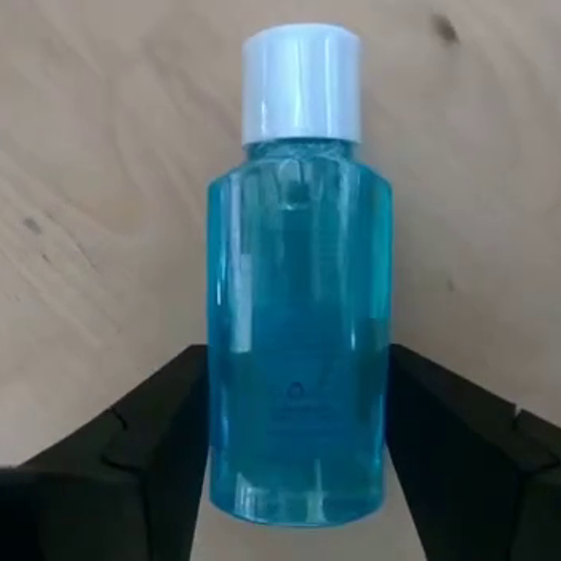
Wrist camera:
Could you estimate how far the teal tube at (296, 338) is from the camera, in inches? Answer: Approximately 3.5 inches.
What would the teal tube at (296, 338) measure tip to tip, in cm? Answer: Approximately 8.7 centimeters.
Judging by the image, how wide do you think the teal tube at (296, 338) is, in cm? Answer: Approximately 3.4 centimeters.
